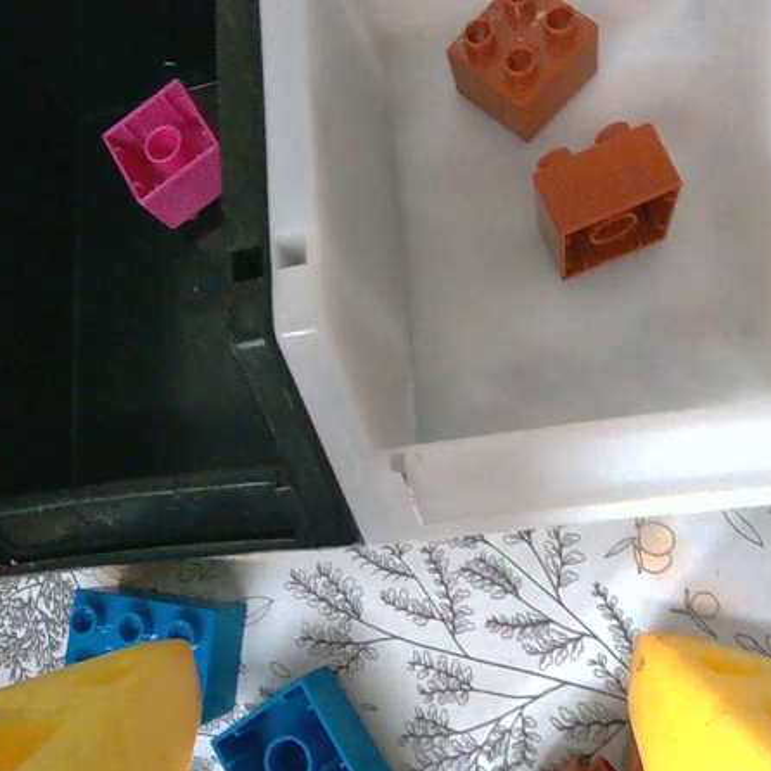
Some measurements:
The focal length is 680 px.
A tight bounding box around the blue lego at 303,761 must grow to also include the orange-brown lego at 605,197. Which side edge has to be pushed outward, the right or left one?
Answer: Right.
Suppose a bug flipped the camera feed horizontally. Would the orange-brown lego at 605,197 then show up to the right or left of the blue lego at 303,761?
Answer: Left.
